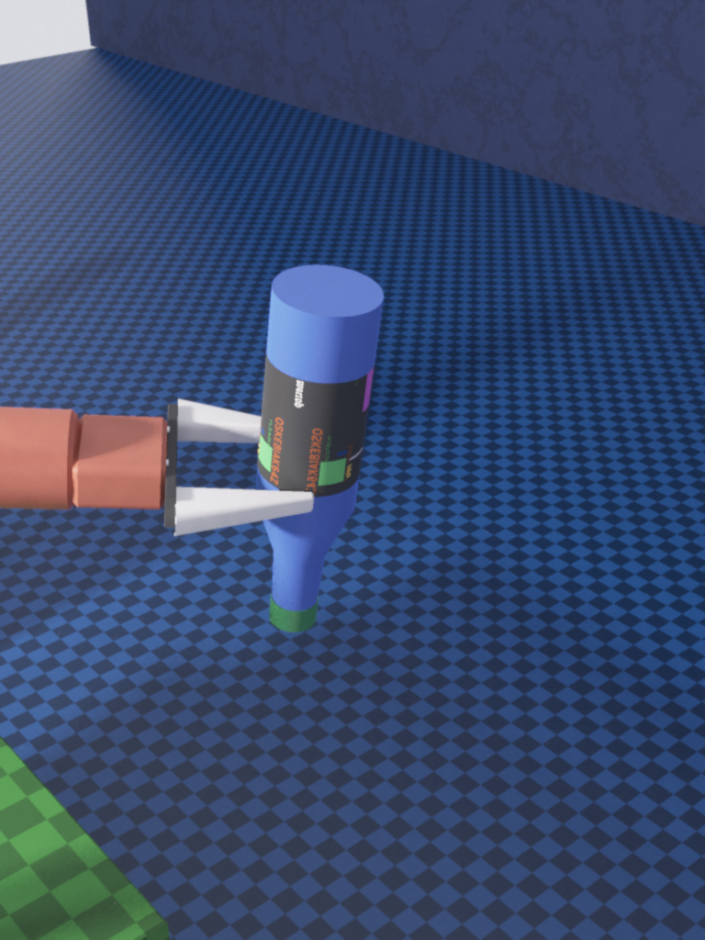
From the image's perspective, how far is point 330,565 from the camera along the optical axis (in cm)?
234.0

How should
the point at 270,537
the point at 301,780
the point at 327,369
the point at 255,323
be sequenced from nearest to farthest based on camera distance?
the point at 327,369 → the point at 270,537 → the point at 301,780 → the point at 255,323

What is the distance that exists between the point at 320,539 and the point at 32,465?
0.556 ft

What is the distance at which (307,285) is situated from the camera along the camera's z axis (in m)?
0.688

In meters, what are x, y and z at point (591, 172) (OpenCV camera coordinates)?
(0.763, -0.950, 4.101)

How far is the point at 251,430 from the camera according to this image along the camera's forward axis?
77.0 centimetres

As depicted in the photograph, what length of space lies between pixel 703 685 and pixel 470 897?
579mm

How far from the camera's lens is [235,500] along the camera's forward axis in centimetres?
70.5

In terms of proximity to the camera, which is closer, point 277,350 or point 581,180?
point 277,350

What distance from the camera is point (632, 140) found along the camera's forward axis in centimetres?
393.6

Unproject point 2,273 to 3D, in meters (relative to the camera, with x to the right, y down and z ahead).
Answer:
(-0.987, -0.555, 3.623)

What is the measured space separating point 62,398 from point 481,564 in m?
1.132

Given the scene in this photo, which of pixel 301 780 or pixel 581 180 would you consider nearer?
pixel 301 780

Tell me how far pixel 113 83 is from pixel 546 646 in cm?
413.4

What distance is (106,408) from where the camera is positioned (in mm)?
2891

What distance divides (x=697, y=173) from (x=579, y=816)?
2522 mm

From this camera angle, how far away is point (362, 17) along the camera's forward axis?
15.307 feet

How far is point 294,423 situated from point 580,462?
2007 millimetres

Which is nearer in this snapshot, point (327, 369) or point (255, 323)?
point (327, 369)

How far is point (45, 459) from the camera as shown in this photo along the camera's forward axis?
0.702m

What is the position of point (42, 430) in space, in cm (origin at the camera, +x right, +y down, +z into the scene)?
(-17.0, -2.1, 70.6)

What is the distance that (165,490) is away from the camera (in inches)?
27.60

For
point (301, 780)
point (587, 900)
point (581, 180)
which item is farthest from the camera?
point (581, 180)
